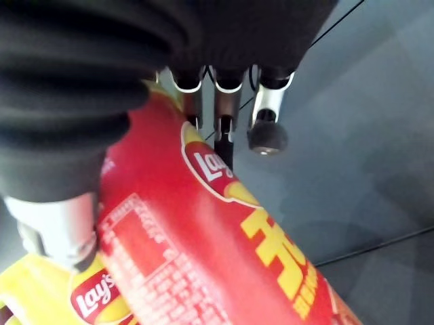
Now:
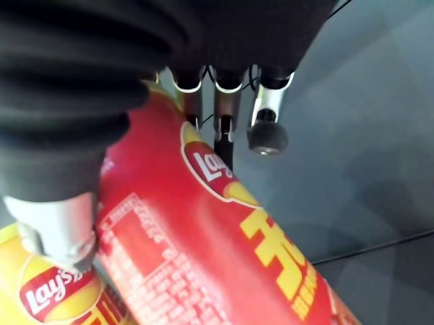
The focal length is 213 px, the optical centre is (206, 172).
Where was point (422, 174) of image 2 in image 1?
out of view
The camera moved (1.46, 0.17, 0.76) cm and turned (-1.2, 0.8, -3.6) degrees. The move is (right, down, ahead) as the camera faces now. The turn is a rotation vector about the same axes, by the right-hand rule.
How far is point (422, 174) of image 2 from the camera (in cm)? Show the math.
In image 1: out of view, so can't triangulate
Depth by eye: about 16.3 cm
